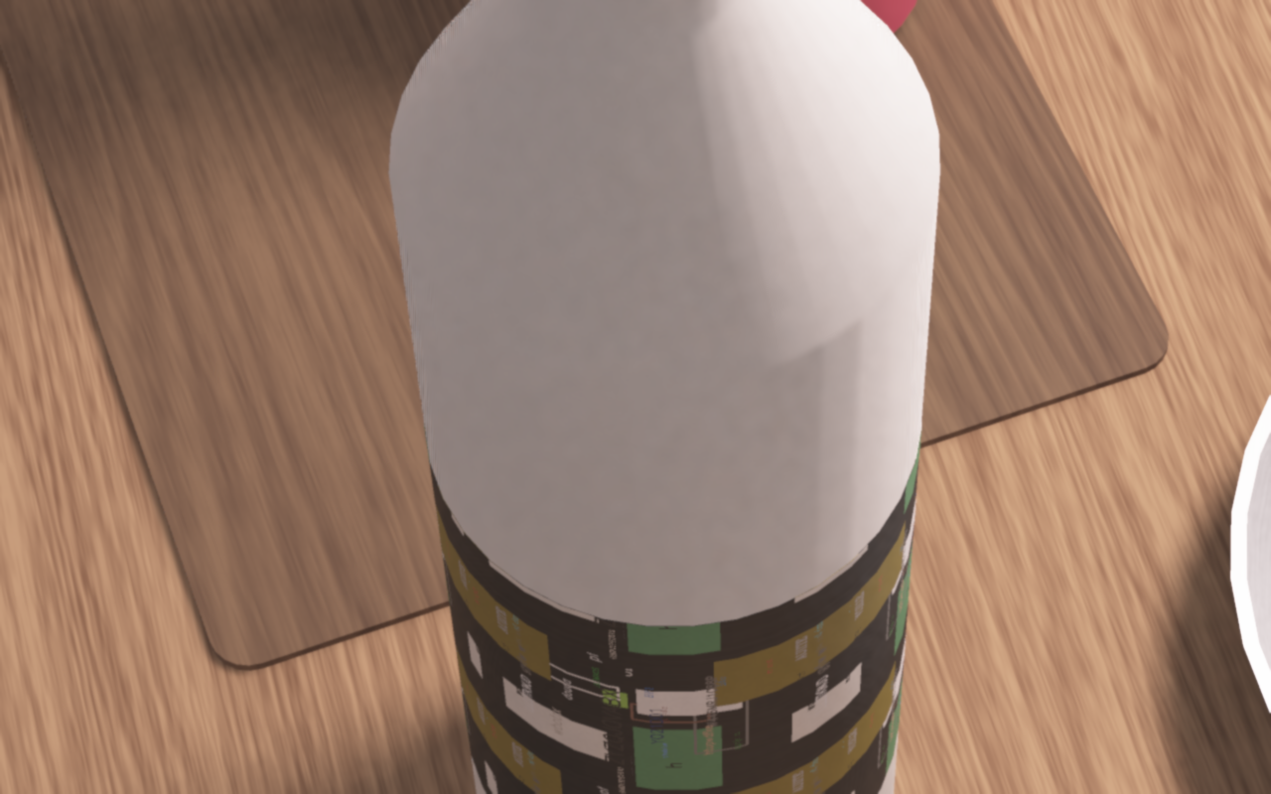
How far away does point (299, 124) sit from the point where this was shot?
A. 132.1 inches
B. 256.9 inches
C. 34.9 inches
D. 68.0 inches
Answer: C
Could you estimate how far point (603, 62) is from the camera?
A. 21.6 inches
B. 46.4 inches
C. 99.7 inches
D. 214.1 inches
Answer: A
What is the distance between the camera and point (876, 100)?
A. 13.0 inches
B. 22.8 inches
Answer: B
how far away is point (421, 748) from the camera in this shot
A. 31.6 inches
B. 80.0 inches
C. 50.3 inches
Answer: A
